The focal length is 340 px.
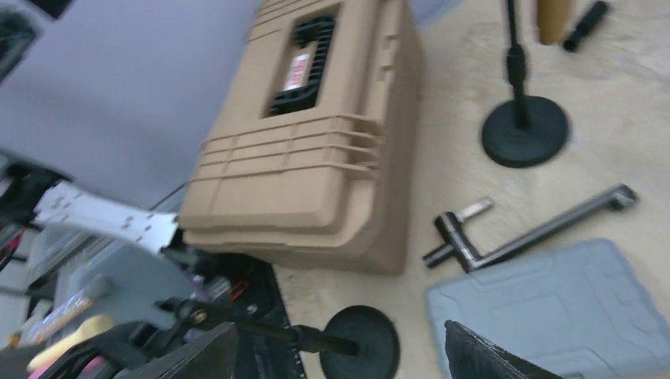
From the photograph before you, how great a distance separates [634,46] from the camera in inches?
12.53

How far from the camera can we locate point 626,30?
326mm

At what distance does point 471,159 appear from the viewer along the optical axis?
1.159ft

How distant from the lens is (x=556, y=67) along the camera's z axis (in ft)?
1.134

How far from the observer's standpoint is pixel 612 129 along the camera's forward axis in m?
0.302

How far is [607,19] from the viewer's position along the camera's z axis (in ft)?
1.107

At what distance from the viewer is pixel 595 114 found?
1.030 ft

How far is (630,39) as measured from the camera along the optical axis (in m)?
0.322

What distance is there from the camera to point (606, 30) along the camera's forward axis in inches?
13.18
